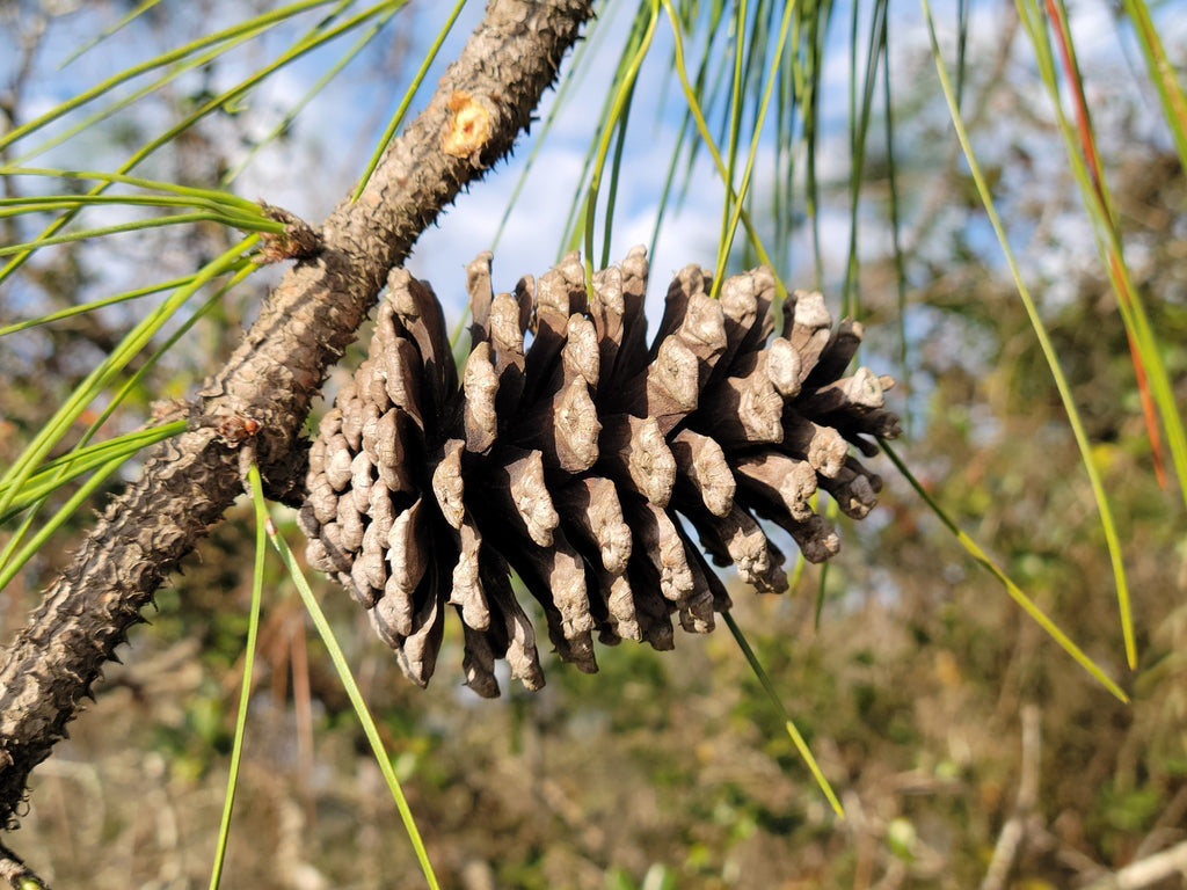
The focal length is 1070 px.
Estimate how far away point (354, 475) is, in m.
0.197
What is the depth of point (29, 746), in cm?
19.3
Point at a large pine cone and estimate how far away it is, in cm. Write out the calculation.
Location: (585, 461)
Opposite edges: (305, 529), (889, 381)
Size in pixels = sqrt((889 - 305)**2 + (529 - 381)**2) = 602 px
Physical size ~ 11.5 cm
Distance = focal length * physical size / size in pixels = 1070 * 11.5 / 602 = 20.4 cm
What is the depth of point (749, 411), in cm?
20.2
